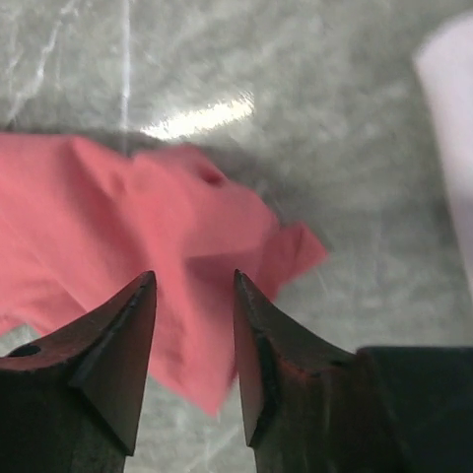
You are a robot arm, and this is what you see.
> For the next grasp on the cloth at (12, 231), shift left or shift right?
left
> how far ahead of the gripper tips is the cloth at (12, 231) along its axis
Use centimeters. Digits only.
6.2
